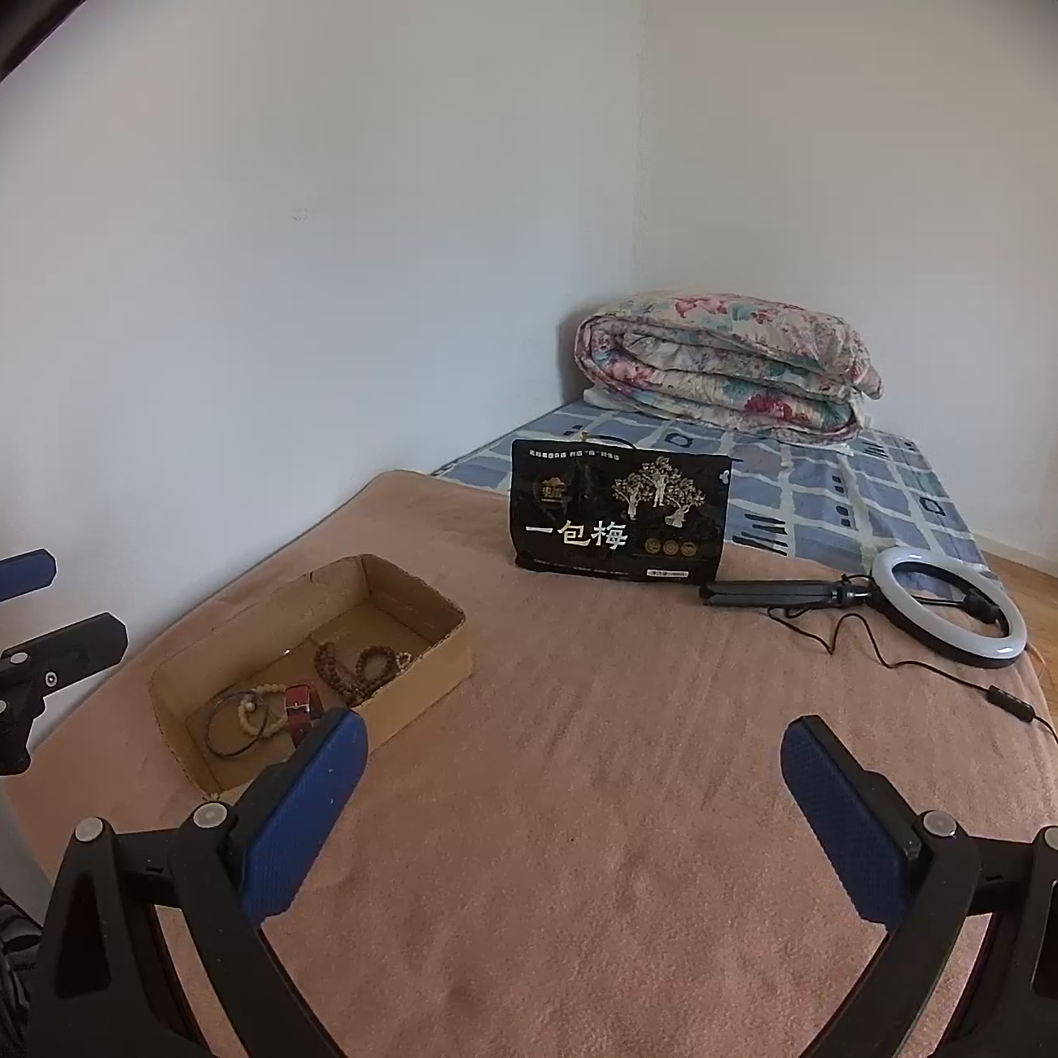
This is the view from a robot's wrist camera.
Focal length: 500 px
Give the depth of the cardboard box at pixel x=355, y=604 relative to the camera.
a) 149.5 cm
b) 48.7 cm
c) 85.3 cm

b

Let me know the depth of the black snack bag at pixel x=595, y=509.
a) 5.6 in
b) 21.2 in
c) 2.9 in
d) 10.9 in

b

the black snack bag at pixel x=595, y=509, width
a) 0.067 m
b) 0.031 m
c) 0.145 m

c

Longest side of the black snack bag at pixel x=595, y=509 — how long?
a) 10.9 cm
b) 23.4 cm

b

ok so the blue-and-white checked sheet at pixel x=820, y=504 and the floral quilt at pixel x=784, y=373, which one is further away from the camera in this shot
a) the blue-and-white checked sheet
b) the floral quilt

b

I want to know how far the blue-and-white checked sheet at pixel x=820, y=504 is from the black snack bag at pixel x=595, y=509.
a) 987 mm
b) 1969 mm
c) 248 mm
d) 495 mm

d

